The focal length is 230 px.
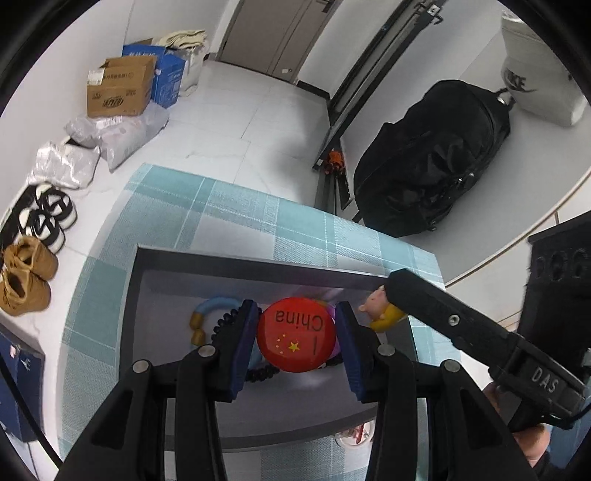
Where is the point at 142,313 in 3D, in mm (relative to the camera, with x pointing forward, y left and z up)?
(113, 93, -37)

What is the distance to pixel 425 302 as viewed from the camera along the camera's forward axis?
92 mm

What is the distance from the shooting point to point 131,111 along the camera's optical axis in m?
0.58

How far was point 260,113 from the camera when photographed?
1.22m

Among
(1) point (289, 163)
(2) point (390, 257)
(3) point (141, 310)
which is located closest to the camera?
(3) point (141, 310)

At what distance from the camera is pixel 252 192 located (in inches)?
9.31

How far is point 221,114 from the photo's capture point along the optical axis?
41.04 inches

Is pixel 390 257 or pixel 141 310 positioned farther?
pixel 390 257

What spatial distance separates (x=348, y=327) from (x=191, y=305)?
114mm

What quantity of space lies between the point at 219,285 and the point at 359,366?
10.3cm

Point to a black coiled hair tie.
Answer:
(225, 320)

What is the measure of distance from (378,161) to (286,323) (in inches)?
20.65

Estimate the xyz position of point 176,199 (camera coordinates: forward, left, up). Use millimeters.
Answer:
(190, 111, 49)

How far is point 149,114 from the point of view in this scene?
0.67m

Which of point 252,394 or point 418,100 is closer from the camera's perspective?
point 252,394

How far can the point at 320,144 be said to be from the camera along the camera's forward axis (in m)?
1.29

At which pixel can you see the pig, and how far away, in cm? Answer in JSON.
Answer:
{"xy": [380, 309], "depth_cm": 11.1}

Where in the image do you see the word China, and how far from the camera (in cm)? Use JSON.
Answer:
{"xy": [299, 320], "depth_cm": 10.3}

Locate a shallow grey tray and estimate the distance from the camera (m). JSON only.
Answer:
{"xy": [236, 263], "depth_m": 0.124}

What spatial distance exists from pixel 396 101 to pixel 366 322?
1.00m

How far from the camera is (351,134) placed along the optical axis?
112.5cm
